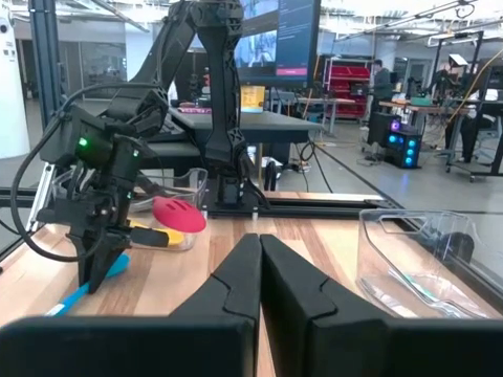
narrower than 9 centimeters, the pink blade? Write 1 for yes and 0 for no.
1
Next: overall length of the pink blade. Answer in centimeters.
7.8 centimeters.
Give the depth of the pink blade relative to the camera. Answer in centimeters.
47.5 centimeters.
